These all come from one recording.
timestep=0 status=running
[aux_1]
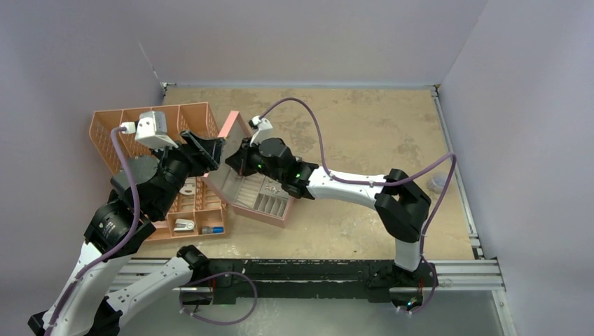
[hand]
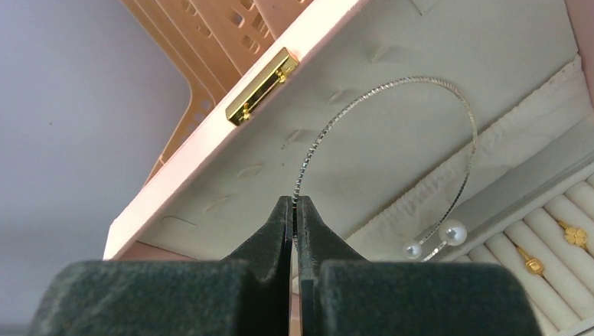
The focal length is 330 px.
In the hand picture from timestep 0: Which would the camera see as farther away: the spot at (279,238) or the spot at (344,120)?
The spot at (344,120).

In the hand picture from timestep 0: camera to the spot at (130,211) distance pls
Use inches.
6.2 in.

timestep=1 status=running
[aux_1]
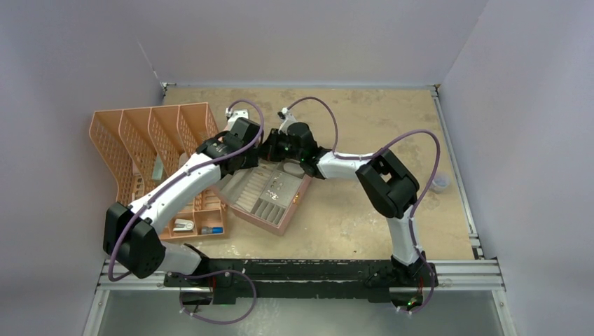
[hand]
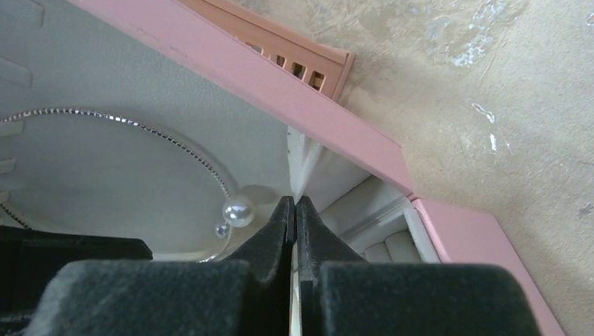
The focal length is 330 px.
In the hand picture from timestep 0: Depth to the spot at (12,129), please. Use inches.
15.7 in.

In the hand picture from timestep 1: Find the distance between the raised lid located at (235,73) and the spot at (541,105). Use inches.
6.3 in.

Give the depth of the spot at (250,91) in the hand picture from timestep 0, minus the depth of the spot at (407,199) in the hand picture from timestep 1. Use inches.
-0.9 in.

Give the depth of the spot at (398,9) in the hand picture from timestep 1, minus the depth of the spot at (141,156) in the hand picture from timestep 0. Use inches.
-10.1 in.

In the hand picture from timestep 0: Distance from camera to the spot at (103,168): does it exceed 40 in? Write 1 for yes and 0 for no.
0

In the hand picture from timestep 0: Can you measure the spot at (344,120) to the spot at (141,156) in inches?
17.1 in.

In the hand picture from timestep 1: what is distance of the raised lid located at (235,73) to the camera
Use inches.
4.2 in.

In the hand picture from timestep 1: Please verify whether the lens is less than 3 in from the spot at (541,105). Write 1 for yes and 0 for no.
0

